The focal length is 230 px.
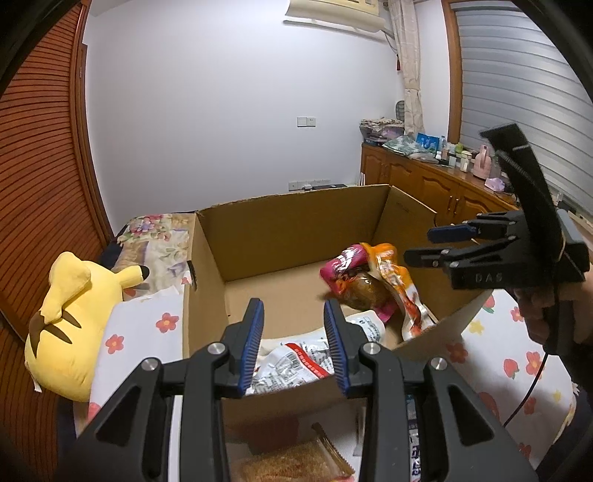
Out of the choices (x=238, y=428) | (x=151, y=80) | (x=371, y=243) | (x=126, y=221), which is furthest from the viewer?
(x=126, y=221)

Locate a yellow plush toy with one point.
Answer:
(70, 308)

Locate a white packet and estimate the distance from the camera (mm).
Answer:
[297,363], 202 mm

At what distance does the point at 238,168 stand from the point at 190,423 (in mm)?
1995

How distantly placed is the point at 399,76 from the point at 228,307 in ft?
8.272

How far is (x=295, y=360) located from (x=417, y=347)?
0.118 m

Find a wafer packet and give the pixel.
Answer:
(297,460)

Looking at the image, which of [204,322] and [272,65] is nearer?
[204,322]

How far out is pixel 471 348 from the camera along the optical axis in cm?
21.6

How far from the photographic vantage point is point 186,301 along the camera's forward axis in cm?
14.9

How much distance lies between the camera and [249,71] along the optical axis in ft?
4.629

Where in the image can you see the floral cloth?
(512, 363)

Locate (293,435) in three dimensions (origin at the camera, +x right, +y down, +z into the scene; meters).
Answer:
(-0.002, 0.181, 0.161)

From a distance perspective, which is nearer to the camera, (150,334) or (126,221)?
(150,334)

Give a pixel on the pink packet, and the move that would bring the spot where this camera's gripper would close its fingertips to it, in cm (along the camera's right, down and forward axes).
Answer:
[345, 260], offset (6.8, -1.6, 17.3)

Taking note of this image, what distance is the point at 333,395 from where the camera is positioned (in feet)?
0.475

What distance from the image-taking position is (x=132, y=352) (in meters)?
0.220

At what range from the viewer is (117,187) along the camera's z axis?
152.1 centimetres

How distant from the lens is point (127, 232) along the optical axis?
3.164ft

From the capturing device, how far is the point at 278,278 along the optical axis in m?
0.346

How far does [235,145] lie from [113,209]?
1305mm

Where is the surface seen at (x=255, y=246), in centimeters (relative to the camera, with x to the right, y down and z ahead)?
(-5.6, 0.1, 32.3)
